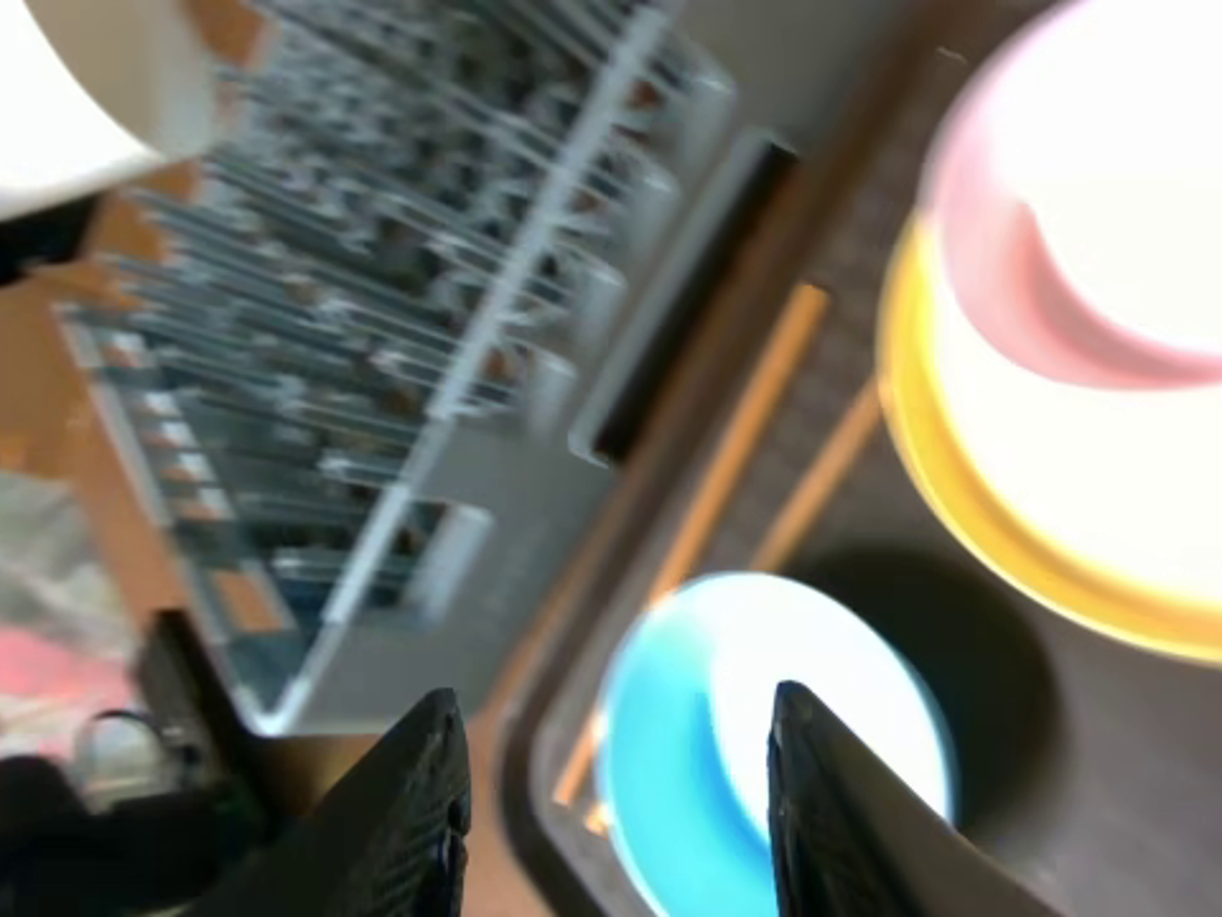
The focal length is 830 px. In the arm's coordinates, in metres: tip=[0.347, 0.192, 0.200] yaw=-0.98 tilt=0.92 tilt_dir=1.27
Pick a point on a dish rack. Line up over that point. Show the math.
Dish rack: at (446, 220)
Going straight down, the gripper lands at: (1036, 697)
Offset right in the picture: about -0.273 m
Offset up in the picture: about 0.252 m
Picture right, in the arm's axes = (cos(yaw), sin(yaw)) = (cos(-0.98), sin(-0.98)) = (0.557, -0.830)
Picture up, in the arm's axes = (-sin(yaw), cos(yaw)) = (0.830, 0.557)
Move = offset right * picture right + offset up * picture up = -0.273 * (0.557, -0.830) + 0.252 * (0.830, 0.557) = (0.057, 0.367) m
New position = tip + move = (0.347, 0.192) + (0.057, 0.367) = (0.404, 0.559) m
Distance to move = sqrt(0.057^2 + 0.367^2) = 0.371 m
Lined up already (within 0.02 m)? 0.371 >= 0.02, so no
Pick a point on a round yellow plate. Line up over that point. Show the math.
Round yellow plate: at (1177, 625)
Going straight down, the gripper lands at: (1036, 697)
Offset right in the picture: about 0.040 m
Offset up in the picture: about 0.020 m
Picture right, in the arm's axes = (cos(yaw), sin(yaw)) = (cos(-0.98), sin(-0.98)) = (0.557, -0.830)
Picture up, in the arm's axes = (-sin(yaw), cos(yaw)) = (0.830, 0.557)
Move = offset right * picture right + offset up * picture up = 0.040 * (0.557, -0.830) + 0.020 * (0.830, 0.557) = (0.039, -0.022) m
New position = tip + move = (0.347, 0.192) + (0.039, -0.022) = (0.386, 0.170) m
Distance to move = sqrt(0.039^2 + (-0.022)^2) = 0.045 m
Lined up already (within 0.02 m)? 0.045 >= 0.02, so no
